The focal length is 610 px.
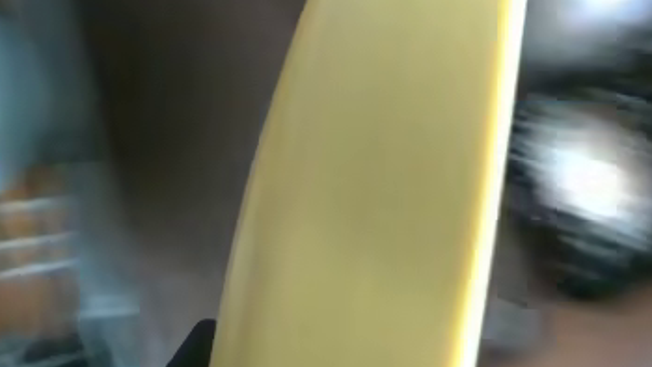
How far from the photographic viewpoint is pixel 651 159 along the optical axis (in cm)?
61.0

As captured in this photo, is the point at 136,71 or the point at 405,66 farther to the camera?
the point at 136,71

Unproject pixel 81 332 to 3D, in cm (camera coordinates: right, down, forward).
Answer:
(-13.5, 8.2, 32.7)

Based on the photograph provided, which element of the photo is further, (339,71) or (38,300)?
(38,300)

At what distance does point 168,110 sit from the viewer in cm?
39.5

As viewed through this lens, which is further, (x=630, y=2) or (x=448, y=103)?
(x=630, y=2)

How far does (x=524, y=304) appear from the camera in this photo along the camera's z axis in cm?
49.1

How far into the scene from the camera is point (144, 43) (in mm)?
398

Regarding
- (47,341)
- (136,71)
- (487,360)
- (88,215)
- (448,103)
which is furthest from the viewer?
(487,360)

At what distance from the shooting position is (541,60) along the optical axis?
0.551 m

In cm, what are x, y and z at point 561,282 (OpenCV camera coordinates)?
(18.8, 7.9, 51.8)

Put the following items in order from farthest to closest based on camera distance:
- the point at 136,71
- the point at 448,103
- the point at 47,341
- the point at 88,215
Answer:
the point at 136,71 > the point at 88,215 > the point at 47,341 > the point at 448,103

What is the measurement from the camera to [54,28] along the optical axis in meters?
0.371

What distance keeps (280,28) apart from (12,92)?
219 mm

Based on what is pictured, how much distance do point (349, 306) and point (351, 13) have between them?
0.032 meters

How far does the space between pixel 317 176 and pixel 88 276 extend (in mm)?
312

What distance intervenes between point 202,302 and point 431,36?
13.25 inches

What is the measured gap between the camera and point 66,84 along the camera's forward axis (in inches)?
14.41

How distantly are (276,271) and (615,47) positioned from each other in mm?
615

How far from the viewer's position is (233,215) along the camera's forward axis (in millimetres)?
399

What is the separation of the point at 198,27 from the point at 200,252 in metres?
0.160

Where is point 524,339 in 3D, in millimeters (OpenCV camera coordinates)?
(148, 117, 484)

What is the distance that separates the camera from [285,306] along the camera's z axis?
63 mm
